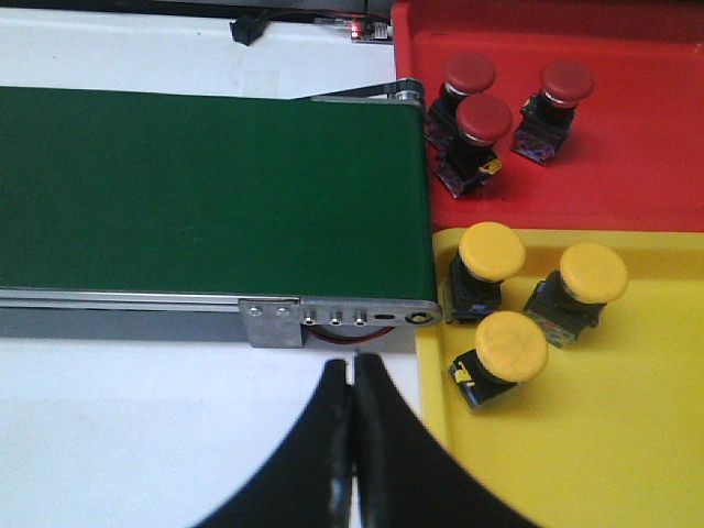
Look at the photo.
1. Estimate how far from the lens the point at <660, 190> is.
0.433 meters
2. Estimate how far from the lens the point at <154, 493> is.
0.309 meters
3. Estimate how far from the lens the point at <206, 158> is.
0.343 meters
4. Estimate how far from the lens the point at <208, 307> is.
0.303 meters
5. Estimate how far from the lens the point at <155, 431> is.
0.326 meters
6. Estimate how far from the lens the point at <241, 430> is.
0.329 meters
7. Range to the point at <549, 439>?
0.331 meters
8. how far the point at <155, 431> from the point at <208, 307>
0.088 meters
